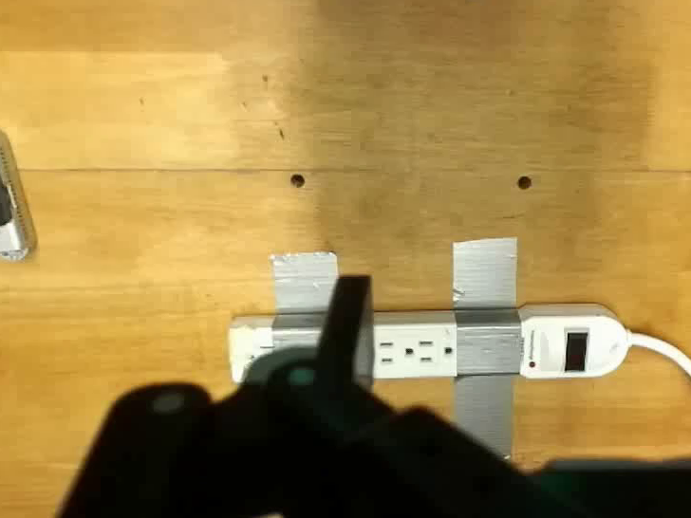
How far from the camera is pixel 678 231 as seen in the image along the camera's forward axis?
1.612 ft

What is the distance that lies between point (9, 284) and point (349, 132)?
0.274 metres

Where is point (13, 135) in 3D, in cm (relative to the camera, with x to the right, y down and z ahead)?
(-22.2, -8.4, 51.7)

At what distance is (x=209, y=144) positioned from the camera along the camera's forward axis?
0.508 meters

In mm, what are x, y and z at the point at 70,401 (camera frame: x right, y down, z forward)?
(-209, 111, 576)

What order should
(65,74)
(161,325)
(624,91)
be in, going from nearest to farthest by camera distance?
(624,91) → (65,74) → (161,325)

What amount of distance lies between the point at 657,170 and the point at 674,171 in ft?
0.042

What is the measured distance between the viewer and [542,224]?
500 millimetres

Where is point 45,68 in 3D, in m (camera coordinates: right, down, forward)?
(-0.196, -0.126, 0.502)

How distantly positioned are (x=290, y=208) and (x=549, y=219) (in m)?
0.189

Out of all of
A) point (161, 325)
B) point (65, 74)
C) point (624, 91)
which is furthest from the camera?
point (161, 325)

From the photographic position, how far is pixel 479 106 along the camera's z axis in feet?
1.579

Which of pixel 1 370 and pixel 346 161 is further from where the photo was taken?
pixel 1 370

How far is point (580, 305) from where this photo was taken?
0.509 meters

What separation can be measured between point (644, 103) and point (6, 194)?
436 millimetres

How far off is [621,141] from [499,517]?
1.499ft

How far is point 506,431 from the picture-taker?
0.549 metres

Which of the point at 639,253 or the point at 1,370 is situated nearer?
the point at 639,253

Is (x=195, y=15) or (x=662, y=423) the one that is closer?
(x=195, y=15)

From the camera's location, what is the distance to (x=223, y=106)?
499mm

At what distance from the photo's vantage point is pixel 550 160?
487mm

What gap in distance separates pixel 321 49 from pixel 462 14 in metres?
0.098

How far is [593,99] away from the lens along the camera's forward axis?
0.472 meters
